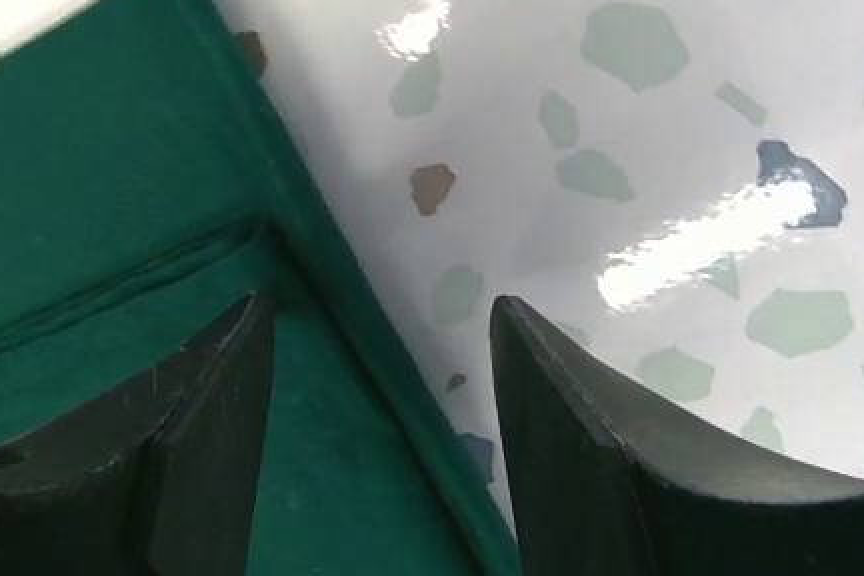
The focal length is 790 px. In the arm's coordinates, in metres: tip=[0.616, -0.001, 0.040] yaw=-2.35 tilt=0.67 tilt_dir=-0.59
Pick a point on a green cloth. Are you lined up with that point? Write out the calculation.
Green cloth: pixel (23, 243)
Where the gripper would land if lowered straight down: (393, 289)
Gap right in the image ≈ -0.081 m
Gap up in the image ≈ 0.008 m
Image right, in the arm's axes = (cos(yaw), sin(yaw)) = (cos(-2.35), sin(-2.35)) = (-0.703, -0.711)
Image up, in the arm's axes = (-sin(yaw), cos(yaw)) = (0.711, -0.703)
Move = gap right · image right + gap up · image up = -0.081 · (-0.703, -0.711) + 0.008 · (0.711, -0.703) = (0.063, 0.052) m
Goal = tip + move = (0.616, -0.001) + (0.063, 0.052) = (0.679, 0.051) m
Length of the move = √(0.063² + 0.052²) = 0.082 m
Lined up (within 0.02 m)? 0.082 ≥ 0.02, so no
